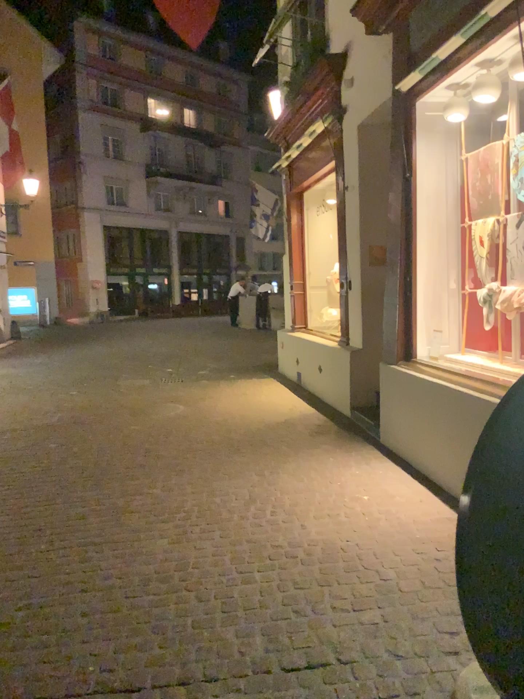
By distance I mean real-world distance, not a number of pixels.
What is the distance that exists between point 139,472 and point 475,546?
3.65m

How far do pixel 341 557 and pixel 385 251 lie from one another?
2776 mm

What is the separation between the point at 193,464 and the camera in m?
4.79

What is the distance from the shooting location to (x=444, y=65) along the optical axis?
3.87 m

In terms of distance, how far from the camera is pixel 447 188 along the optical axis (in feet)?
14.7

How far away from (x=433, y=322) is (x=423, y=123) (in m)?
1.56

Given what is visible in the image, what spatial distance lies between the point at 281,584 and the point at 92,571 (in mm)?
1041

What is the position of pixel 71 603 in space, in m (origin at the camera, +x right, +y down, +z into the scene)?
(-0.92, 1.26, 2.81)

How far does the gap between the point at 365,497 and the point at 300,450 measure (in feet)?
3.91

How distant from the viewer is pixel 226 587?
283cm

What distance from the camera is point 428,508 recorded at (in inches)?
140

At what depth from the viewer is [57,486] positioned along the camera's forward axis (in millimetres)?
4473

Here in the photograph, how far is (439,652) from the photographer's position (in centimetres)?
223

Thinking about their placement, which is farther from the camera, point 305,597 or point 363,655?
point 305,597

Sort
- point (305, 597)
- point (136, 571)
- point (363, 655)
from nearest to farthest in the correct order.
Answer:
point (363, 655) → point (305, 597) → point (136, 571)

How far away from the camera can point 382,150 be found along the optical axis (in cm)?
493

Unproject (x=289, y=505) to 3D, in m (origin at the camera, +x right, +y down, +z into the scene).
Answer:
(0.18, 1.06, 3.78)

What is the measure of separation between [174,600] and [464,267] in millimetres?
3040

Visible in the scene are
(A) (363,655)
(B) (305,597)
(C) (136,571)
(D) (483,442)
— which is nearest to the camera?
(D) (483,442)

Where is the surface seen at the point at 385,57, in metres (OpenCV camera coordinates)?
(1.04, -2.39, 4.91)

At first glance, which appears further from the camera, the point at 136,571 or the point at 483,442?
the point at 136,571

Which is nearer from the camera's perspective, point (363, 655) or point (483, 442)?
point (483, 442)

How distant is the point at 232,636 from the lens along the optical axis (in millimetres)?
2451
